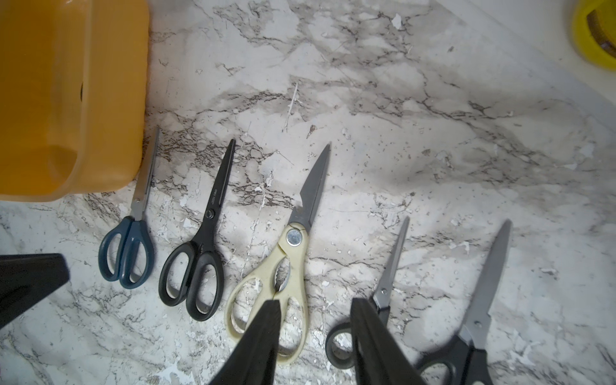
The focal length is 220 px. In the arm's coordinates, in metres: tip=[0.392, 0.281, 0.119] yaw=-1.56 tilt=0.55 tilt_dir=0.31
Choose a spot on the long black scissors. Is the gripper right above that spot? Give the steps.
Long black scissors: at (463, 355)
Going straight down, the gripper lands at: (332, 257)
Error right in the picture ≈ 0.105 m
Error up in the picture ≈ -0.066 m
Picture right, in the arm's axes = (cos(yaw), sin(yaw)) = (cos(-1.56), sin(-1.56)) = (0.011, -1.000)
Picture up, in the arm's axes = (-sin(yaw), cos(yaw)) = (1.000, 0.011)
Move = error right * picture right + error up * picture up = 0.105 * (0.011, -1.000) + (-0.066) * (1.000, 0.011) = (-0.065, -0.106) m
Target = tip + move = (0.392, 0.281) + (-0.065, -0.106) = (0.327, 0.175) m
Length of the move = sqrt((-0.065)^2 + (-0.106)^2) = 0.124 m
Lined up (within 0.02 m)? 0.124 >= 0.02, so no
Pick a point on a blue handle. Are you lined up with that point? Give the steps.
Blue handle: at (123, 227)
Going straight down, the gripper lands at: (332, 257)
Error right in the picture ≈ -0.231 m
Error up in the picture ≈ 0.021 m
Picture right, in the arm's axes = (cos(yaw), sin(yaw)) = (cos(-1.56), sin(-1.56)) = (0.011, -1.000)
Picture up, in the arm's axes = (-sin(yaw), cos(yaw)) = (1.000, 0.011)
Move = error right * picture right + error up * picture up = -0.231 * (0.011, -1.000) + 0.021 * (1.000, 0.011) = (0.018, 0.231) m
Target = tip + move = (0.392, 0.281) + (0.018, 0.231) = (0.410, 0.512) m
Length of the move = sqrt(0.018^2 + 0.231^2) = 0.232 m
Lined up (within 0.02 m)? 0.232 >= 0.02, so no
